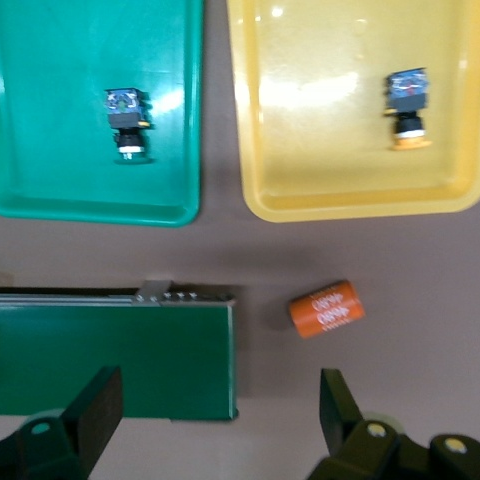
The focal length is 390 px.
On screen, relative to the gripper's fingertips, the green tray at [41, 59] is higher.
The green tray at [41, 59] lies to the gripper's left.
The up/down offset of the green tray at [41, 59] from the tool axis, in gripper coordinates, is 23 centimetres up.
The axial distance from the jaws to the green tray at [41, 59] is 29 centimetres.
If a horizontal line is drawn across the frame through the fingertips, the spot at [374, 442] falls below it.
